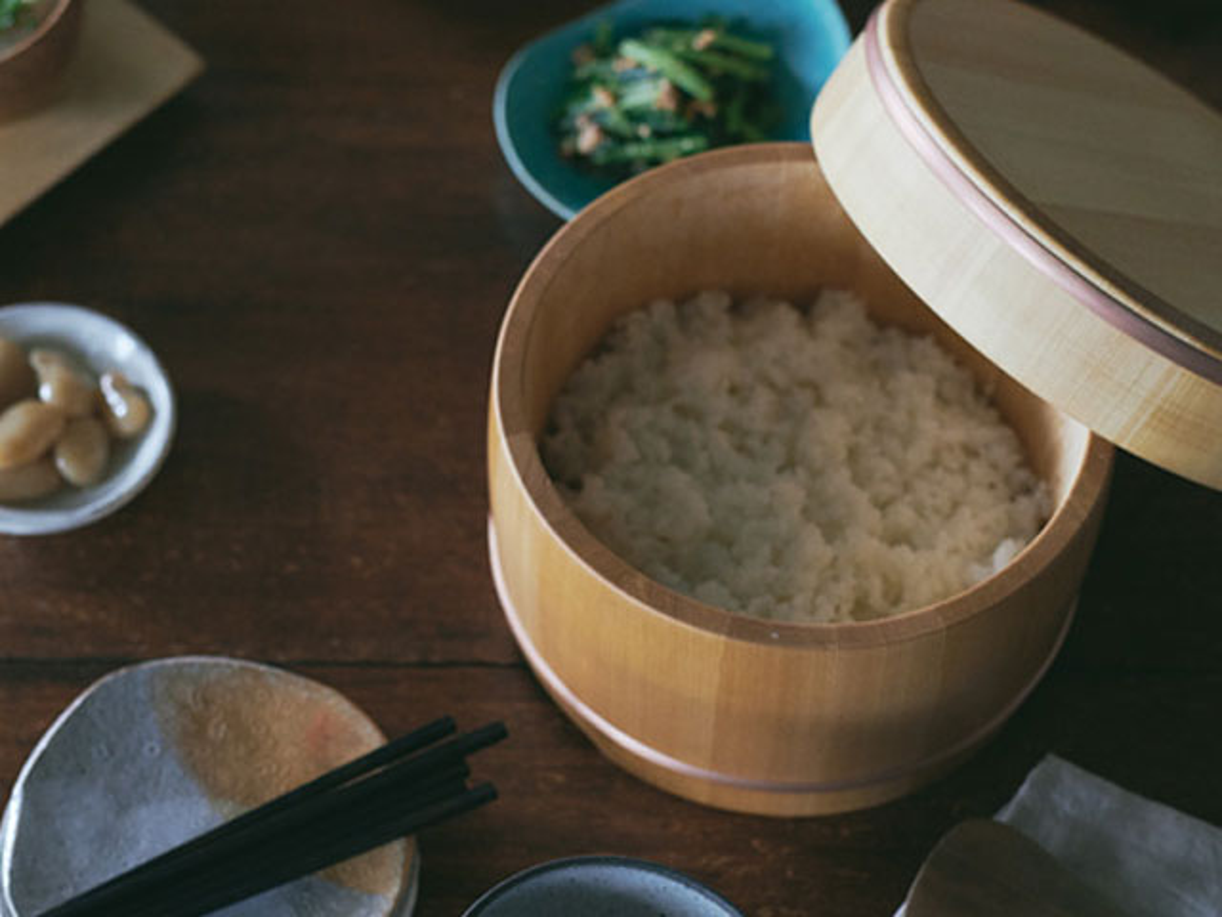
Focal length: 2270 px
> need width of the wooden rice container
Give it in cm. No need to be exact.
22 centimetres.
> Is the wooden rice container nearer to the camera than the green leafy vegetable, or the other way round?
The wooden rice container.
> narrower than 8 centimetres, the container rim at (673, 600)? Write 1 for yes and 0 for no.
0
